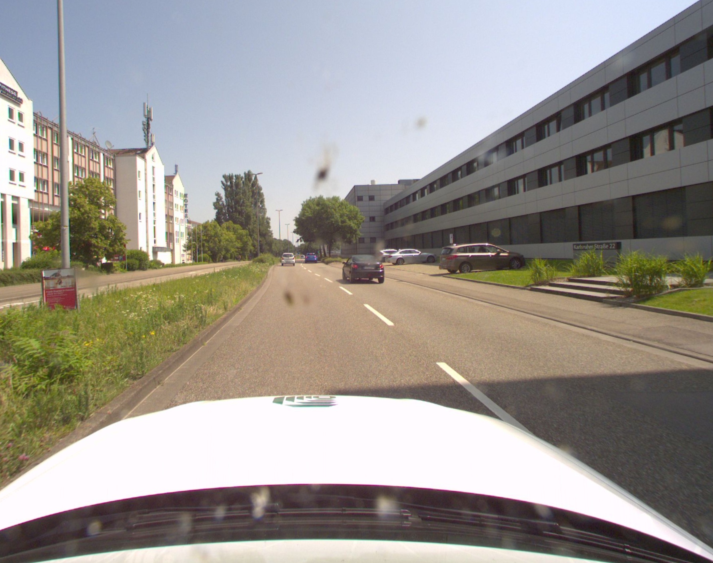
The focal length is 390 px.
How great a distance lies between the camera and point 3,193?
30.1 meters

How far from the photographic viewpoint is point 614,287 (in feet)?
35.9

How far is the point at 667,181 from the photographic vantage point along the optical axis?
20.3 m

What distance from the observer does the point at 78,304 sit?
741cm

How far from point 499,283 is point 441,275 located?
6.70 meters

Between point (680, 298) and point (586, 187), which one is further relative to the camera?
point (586, 187)

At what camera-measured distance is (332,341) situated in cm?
680

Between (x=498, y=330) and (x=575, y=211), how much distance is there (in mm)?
22401

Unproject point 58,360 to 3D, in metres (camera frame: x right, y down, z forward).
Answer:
(-2.96, 0.79, 3.53)

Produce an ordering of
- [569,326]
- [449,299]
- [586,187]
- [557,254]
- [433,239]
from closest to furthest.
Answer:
[569,326] < [449,299] < [586,187] < [557,254] < [433,239]

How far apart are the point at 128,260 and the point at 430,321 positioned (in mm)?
39979

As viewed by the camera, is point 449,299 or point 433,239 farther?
point 433,239

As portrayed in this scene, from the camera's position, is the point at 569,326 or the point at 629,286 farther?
the point at 629,286

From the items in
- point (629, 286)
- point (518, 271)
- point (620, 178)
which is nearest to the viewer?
point (629, 286)

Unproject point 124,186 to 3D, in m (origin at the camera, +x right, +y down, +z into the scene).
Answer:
(-33.67, -13.49, 50.98)

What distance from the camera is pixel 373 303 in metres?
11.8

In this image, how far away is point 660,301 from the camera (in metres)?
9.61

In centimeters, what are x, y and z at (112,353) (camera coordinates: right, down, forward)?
(-322, 95, 476)

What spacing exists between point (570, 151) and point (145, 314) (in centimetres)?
2765

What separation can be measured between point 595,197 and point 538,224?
6.00 metres

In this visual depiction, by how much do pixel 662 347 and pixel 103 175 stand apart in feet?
193

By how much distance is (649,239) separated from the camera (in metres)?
21.5

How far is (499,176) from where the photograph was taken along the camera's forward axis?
3510 centimetres
